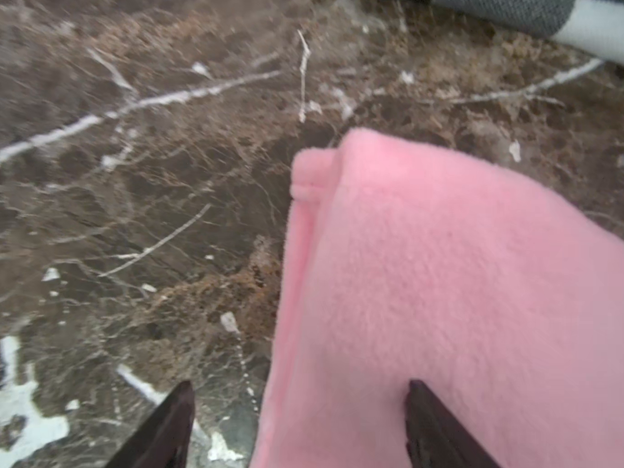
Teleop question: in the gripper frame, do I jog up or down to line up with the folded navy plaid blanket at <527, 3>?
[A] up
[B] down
A
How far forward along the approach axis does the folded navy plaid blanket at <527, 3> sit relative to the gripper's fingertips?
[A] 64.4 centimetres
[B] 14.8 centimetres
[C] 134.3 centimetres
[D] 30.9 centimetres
B
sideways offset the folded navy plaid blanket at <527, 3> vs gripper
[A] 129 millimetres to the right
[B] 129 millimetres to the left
A
